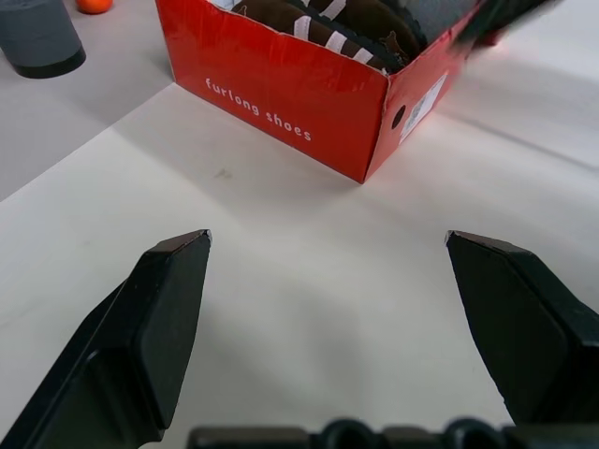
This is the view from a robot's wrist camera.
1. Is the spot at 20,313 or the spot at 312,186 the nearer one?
the spot at 20,313
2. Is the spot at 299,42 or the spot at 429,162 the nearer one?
the spot at 299,42
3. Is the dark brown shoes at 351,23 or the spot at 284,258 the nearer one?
the spot at 284,258
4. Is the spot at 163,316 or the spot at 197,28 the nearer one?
the spot at 163,316
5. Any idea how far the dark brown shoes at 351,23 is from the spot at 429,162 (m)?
0.115 meters
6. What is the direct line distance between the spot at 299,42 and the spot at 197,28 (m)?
0.084 meters
